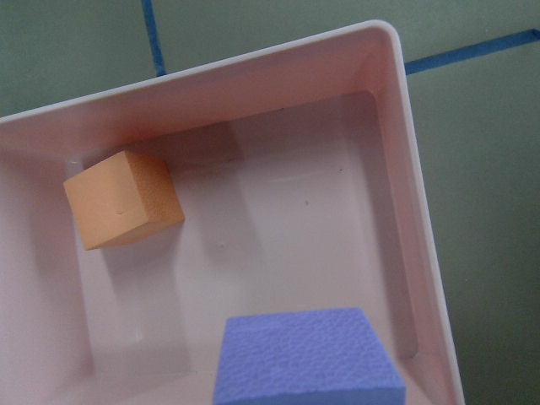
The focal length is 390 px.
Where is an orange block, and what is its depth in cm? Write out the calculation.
Pixel: (122, 198)
Endpoints: (74, 215), (171, 181)
Size in pixels = √((171 - 74)² + (215 - 181)²) = 103 px
True size ≈ 8.3 cm
Depth = focal length × true size / size in pixels = 390 × 8.3 / 103 = 31.4 cm
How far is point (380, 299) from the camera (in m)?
0.316
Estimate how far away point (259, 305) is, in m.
0.339
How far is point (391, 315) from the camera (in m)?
0.314
